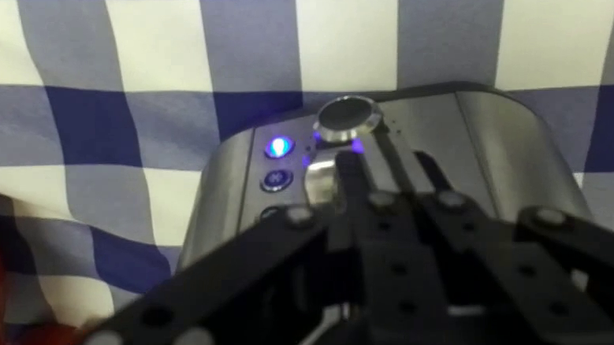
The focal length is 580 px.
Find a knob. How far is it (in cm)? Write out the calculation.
Location: (351, 116)
Edge pixels: (316, 132), (377, 104)
Apparent span = sqrt((377 - 316)^2 + (132 - 104)^2) = 67 px
Actual span ≈ 2.4 cm
Distance = focal length * actual span / apparent span = 580 * 2.4 / 67 = 20.8 cm
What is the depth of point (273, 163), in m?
0.212
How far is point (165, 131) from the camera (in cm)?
27.3
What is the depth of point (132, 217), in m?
0.299
